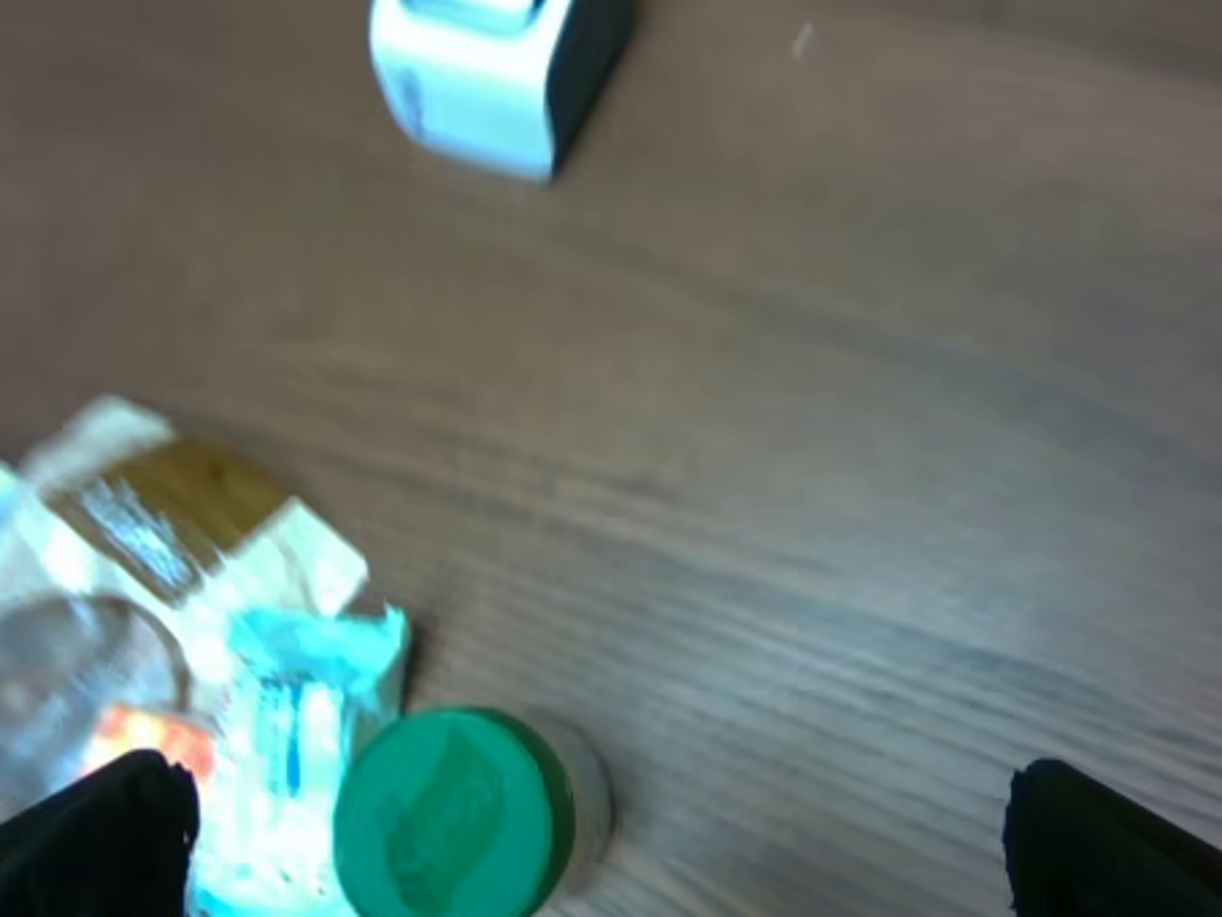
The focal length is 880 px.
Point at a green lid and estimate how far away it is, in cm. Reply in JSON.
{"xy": [452, 807], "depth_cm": 24.4}
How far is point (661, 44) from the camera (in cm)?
41.1
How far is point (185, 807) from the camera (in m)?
0.091
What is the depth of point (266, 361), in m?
0.402
